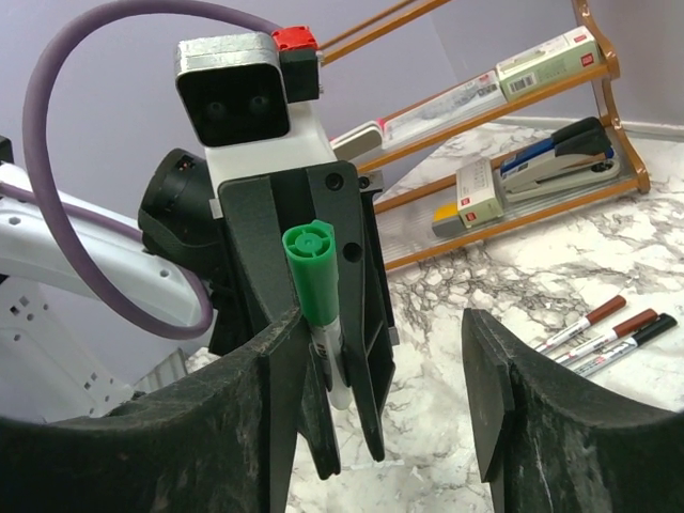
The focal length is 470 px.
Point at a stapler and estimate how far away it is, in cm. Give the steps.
Location: (564, 162)
Endpoints: (500, 182), (610, 144)
Apparent size = sqrt((610 - 500)^2 + (182 - 144)^2) = 116 px
Physical size: about 14.6 cm
Depth = focal length * physical size / apparent size = 470 * 14.6 / 116 = 59.2 cm
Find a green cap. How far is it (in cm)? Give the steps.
Location: (310, 246)
Endpoints: (294, 280), (337, 268)
Apparent size = sqrt((337 - 294)^2 + (280 - 268)^2) = 45 px
Physical size: about 1.1 cm
Depth = focal length * physical size / apparent size = 470 * 1.1 / 45 = 11.5 cm
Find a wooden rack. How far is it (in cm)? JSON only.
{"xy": [382, 24], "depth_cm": 53.6}
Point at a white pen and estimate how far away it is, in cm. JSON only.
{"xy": [600, 314], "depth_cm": 46.1}
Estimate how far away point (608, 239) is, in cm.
53.9
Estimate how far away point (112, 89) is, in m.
0.651
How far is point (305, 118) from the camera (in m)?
0.222
